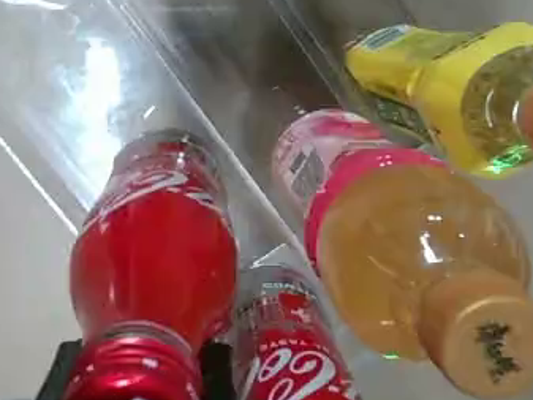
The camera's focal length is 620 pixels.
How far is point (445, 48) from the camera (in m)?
0.288
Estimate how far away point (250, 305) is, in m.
0.265
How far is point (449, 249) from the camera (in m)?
0.189
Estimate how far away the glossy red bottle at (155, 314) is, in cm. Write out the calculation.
Physical span ≈ 3.9 cm
Edges: (75, 308), (222, 319)
Span in pixels = √((222 − 75)² + (319 − 308)²) = 147 px
Distance from the camera = focal length × physical span ÷ span in pixels = 620 × 3.9 ÷ 147 = 16.4 cm
